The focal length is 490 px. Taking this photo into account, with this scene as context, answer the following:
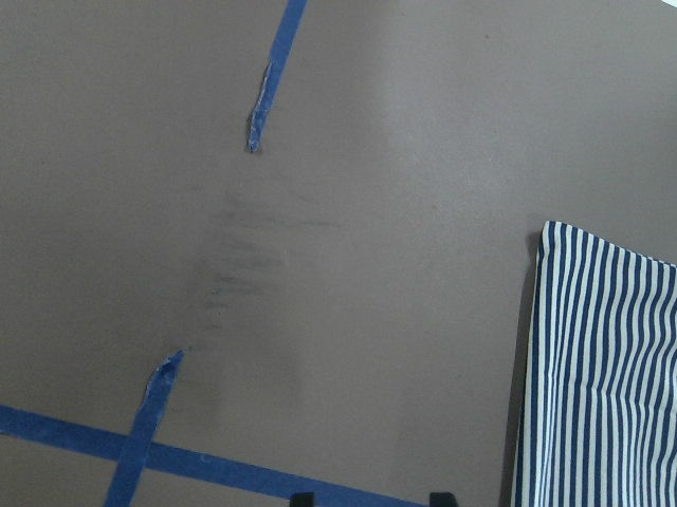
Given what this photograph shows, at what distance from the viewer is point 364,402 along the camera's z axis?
22.9 cm

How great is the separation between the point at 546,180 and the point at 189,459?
0.815 feet

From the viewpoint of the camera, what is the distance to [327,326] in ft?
0.770

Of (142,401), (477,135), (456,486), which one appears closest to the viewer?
(142,401)

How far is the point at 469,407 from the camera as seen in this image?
0.797ft

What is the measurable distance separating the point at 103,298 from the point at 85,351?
0.075 ft

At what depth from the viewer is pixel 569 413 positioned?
0.256 metres

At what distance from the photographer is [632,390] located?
0.272 meters

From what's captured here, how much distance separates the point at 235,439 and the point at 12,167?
154mm

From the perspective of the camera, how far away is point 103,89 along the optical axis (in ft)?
0.776

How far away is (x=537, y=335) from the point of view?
265 millimetres

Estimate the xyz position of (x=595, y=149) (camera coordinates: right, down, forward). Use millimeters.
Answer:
(167, -70, 320)

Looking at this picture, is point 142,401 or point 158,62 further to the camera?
point 158,62

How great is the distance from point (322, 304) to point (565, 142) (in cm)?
19.6

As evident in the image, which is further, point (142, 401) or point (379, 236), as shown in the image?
point (379, 236)

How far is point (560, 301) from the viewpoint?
0.902ft

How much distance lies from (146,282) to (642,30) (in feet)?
1.300

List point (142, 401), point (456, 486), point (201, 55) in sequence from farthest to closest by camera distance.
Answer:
point (201, 55) → point (456, 486) → point (142, 401)

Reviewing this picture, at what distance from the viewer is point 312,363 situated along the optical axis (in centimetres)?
22.8

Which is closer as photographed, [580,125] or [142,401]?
[142,401]

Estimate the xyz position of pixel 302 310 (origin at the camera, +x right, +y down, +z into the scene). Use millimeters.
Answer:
(-18, 25, 233)

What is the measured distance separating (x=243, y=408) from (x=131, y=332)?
0.190 feet

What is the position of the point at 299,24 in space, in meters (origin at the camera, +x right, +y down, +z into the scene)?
(-0.022, -0.133, 0.281)
